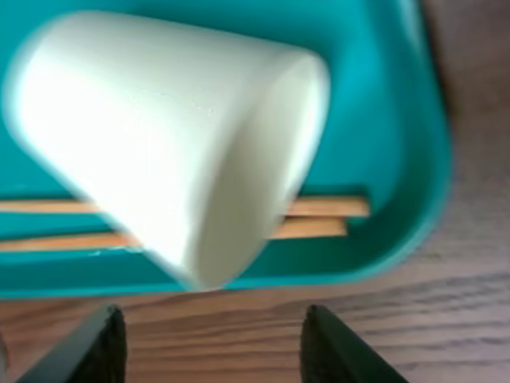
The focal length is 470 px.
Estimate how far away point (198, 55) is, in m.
0.123
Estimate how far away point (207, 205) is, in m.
0.111
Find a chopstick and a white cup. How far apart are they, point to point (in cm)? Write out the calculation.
Chopstick: at (312, 226), depth ≈ 17.7 cm
White cup: at (165, 113), depth ≈ 11.4 cm
Offset across the image ≈ 6.2 cm
Depth offset = 17.7 − 11.4 = 6.3 cm
Distance = √(offset across the image² + depth offset²) = √(6.2² + 6.3²) = 8.8 cm
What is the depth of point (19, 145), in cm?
25.0
